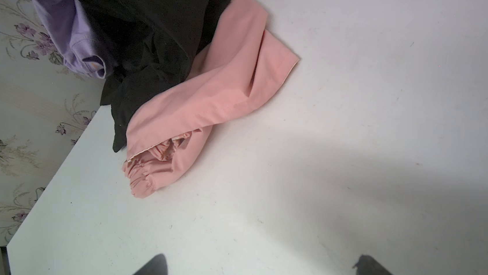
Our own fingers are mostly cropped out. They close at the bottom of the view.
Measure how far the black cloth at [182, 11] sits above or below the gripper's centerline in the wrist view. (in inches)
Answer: 4.9 up
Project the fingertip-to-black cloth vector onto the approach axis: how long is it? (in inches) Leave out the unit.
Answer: 8.7
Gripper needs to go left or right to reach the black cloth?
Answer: left
